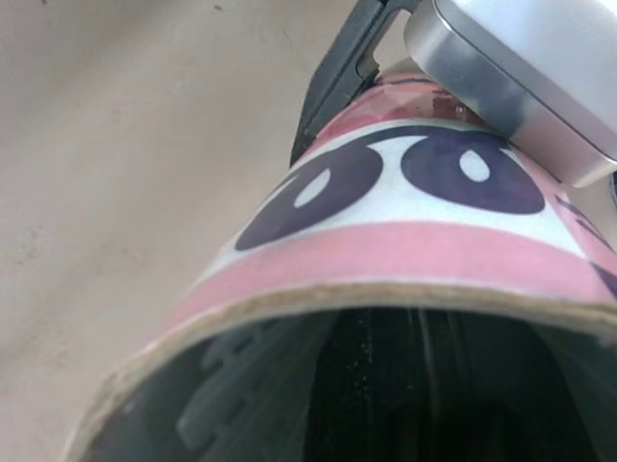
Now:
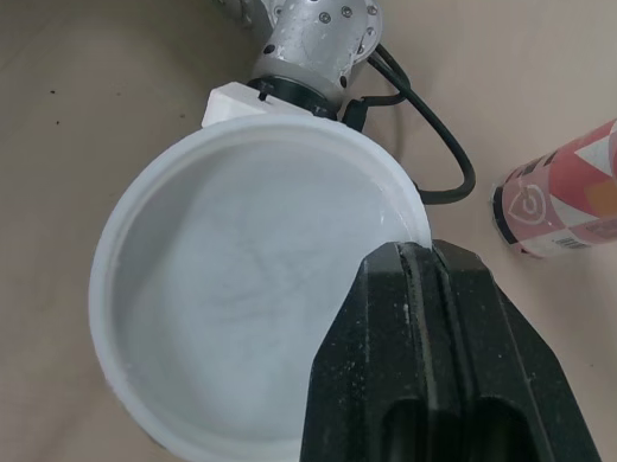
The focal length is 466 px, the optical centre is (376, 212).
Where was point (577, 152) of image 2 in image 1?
out of view
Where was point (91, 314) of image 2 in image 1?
moved
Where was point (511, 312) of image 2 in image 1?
on the gripper
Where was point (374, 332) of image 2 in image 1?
on the gripper
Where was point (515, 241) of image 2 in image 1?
out of view
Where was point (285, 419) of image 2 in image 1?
out of view
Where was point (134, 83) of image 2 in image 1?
out of view
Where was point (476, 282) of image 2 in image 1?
on the gripper
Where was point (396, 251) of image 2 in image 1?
on the gripper
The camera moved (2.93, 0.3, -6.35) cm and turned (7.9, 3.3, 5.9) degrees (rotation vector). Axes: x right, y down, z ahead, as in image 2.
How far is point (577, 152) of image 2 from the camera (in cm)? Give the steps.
Same point in image 1: out of view, so can't triangulate
Depth by eye ≈ 24.5 cm
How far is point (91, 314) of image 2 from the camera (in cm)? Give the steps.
Same point in image 1: it moved, so can't triangulate
Depth by eye ≈ 8.5 cm
